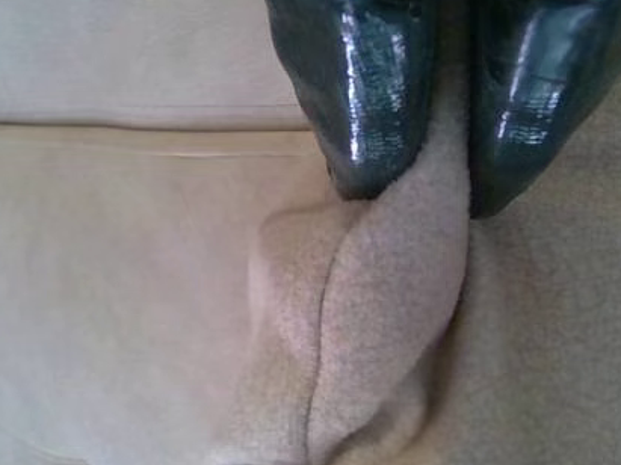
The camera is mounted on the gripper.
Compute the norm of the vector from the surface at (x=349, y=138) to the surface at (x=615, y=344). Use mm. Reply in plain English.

Straight-line distance, the surface at (x=349, y=138) to the surface at (x=615, y=344): 60 mm.

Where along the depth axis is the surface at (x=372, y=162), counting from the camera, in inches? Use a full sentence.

The estimated depth of the surface at (x=372, y=162) from the camera is 3.1 in.

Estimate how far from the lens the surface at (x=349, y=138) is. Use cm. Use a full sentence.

The surface at (x=349, y=138) lies at roughly 6.7 cm from the camera.

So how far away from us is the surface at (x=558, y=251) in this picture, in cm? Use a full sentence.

The estimated depth of the surface at (x=558, y=251) from the camera is 9.5 cm.

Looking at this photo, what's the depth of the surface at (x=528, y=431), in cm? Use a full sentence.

The surface at (x=528, y=431) has a depth from the camera of 9.0 cm.

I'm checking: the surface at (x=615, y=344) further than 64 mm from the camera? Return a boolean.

true

